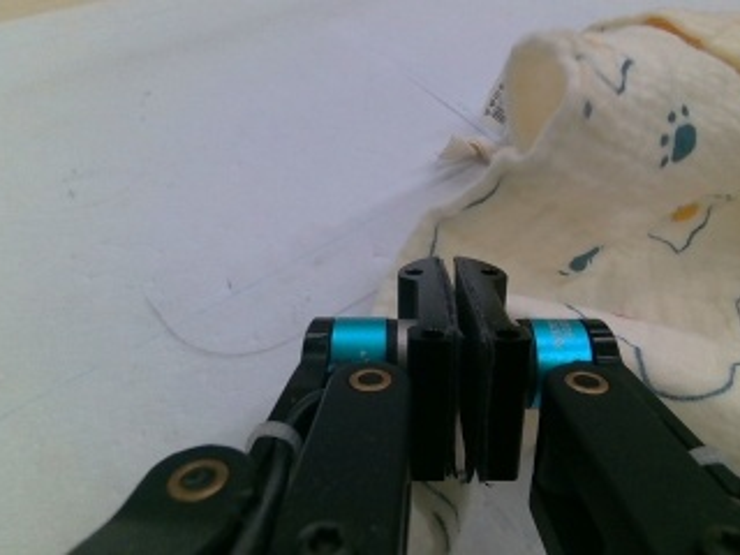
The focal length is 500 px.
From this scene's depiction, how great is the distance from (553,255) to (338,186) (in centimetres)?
8.2

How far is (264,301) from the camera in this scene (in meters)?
0.157

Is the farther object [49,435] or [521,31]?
[521,31]

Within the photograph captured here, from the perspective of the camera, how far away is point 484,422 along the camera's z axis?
7.7cm

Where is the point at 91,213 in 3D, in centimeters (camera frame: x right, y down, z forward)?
(-9.5, -2.2, 17.6)

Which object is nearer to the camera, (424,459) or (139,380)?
(424,459)

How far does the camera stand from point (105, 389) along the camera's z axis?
13.8 centimetres

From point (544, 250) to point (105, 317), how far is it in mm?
135

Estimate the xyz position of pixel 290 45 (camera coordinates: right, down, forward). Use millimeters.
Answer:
(-39, -114, 248)

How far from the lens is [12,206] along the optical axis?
177 mm

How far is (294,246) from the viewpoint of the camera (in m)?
0.170

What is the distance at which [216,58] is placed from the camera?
0.783ft

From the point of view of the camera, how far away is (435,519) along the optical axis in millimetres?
99

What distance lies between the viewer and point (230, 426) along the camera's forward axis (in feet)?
0.437

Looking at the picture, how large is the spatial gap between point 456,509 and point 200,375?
77 mm

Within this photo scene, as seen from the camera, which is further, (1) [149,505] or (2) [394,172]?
(2) [394,172]

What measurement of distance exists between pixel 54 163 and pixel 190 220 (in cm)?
6.1
